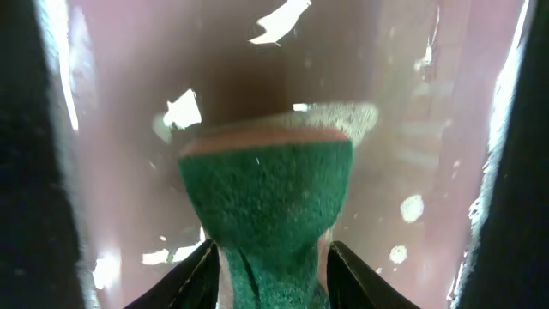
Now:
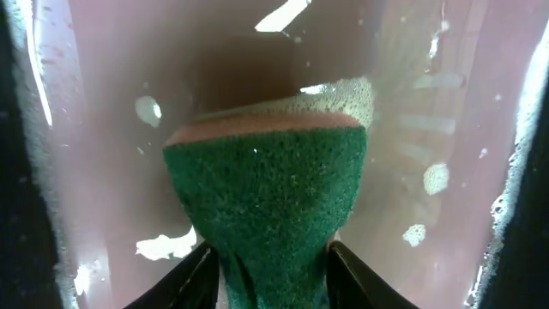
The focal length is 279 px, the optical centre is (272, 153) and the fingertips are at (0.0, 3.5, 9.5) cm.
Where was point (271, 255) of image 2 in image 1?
[271, 251]
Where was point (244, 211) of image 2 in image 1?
[248, 212]
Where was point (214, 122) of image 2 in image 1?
[221, 135]
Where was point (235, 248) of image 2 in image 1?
[239, 245]
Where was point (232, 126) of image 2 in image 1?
[238, 139]
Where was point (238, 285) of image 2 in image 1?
[242, 278]
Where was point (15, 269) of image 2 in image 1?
[46, 266]
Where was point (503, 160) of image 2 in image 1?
[478, 168]
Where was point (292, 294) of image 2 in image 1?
[289, 285]
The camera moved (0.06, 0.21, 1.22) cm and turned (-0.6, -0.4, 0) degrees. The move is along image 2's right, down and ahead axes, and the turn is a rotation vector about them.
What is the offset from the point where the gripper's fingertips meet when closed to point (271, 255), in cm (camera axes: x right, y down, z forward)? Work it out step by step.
Match in image 1: (271, 251)
Lens distortion: small
Without the rotation = (271, 251) rotated by (0.6, 0.4, 0) degrees = (273, 248)
Disparity in y = 248 - 255 = -7 px, too small to triangulate
Depth by eye ≈ 7.9 cm
Right of the camera = (x - centre x) · depth / focal length = (271 - 272) · 7.9 / 279 = 0.0 cm
Down from the camera = (y - centre y) · depth / focal length = (255 - 153) · 7.9 / 279 = 2.9 cm
Offset = (right, down, depth) - fingertips = (0.0, 2.9, 7.9) - (0.0, 3.5, 9.5) = (0.0, -0.6, -1.6) cm
Between the fingers? maybe
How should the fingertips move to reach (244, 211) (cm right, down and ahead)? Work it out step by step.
Match in image 1: (248, 212)
Lens distortion: small
Without the rotation = (248, 212) rotated by (0.6, 0.4, 0) degrees = (250, 209)
Disparity in x = 250 - 244 = 6 px, too small to triangulate
Depth by eye ≈ 7.5 cm
Right of the camera = (x - centre x) · depth / focal length = (244 - 272) · 7.5 / 279 = -0.8 cm
Down from the camera = (y - centre y) · depth / focal length = (211 - 153) · 7.5 / 279 = 1.6 cm
Offset = (right, down, depth) - fingertips = (-0.8, 1.6, 7.5) - (0.0, 3.5, 9.5) = (-0.8, -1.9, -2.0) cm
Between the fingers? no
